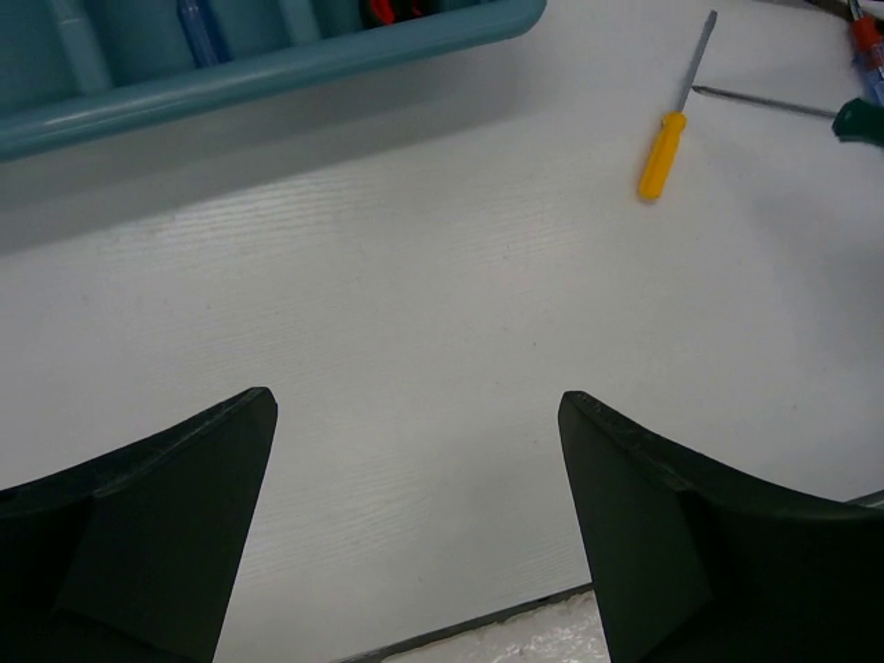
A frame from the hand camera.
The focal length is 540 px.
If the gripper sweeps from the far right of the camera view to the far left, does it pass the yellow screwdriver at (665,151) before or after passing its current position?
before
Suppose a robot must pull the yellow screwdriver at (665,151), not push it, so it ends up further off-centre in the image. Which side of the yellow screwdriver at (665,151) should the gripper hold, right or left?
right
